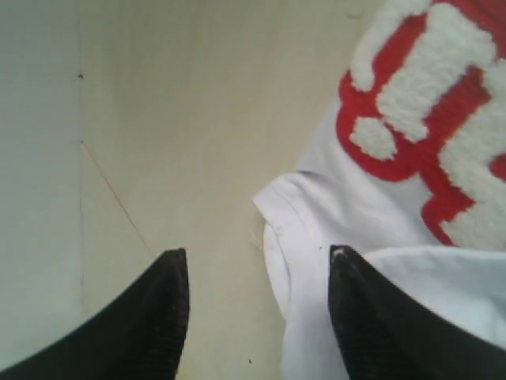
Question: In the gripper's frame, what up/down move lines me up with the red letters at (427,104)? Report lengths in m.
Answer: up 0.047 m

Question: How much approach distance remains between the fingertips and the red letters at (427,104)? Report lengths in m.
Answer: about 0.031 m

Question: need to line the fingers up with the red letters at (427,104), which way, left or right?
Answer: right

